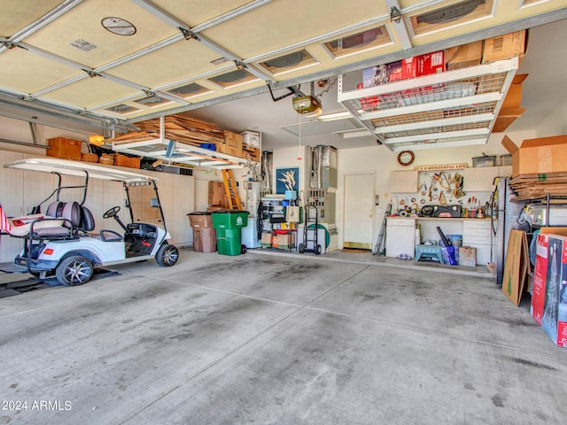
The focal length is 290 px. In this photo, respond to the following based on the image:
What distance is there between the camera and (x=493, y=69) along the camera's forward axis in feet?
8.29

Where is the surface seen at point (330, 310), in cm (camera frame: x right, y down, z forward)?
(55, 116, 340)

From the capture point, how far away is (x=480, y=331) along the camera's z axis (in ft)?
9.37

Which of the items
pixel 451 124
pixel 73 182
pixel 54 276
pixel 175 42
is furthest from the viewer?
pixel 73 182

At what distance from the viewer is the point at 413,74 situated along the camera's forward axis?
280cm

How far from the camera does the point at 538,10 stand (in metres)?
2.02

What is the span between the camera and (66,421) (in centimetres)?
162

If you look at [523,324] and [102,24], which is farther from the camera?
[523,324]

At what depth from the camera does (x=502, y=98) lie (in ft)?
9.79

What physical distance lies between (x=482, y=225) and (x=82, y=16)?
728 cm

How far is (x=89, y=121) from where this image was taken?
15.1ft

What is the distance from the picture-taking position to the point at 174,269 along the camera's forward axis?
219 inches

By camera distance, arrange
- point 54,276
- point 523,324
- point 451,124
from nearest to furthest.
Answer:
point 523,324 → point 451,124 → point 54,276

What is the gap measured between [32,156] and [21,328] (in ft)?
14.6

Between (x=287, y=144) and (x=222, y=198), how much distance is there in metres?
2.71

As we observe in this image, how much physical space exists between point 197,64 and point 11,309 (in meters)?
3.54

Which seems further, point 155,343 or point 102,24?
point 155,343

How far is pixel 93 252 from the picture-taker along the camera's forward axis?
4.66 meters

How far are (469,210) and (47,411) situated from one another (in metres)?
7.75

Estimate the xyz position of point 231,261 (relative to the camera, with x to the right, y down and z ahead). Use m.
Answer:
(-1.17, 1.11, 6.45)

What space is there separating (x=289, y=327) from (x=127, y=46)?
302 centimetres

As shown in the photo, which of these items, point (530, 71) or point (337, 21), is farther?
point (530, 71)

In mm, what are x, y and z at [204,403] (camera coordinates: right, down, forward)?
(-490, 1179, 1768)
